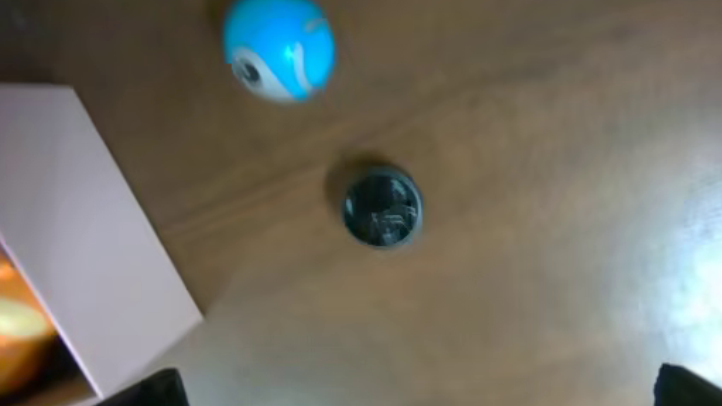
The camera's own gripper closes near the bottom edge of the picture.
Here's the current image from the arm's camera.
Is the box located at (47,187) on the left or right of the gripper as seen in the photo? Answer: Left
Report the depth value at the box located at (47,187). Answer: 267 millimeters
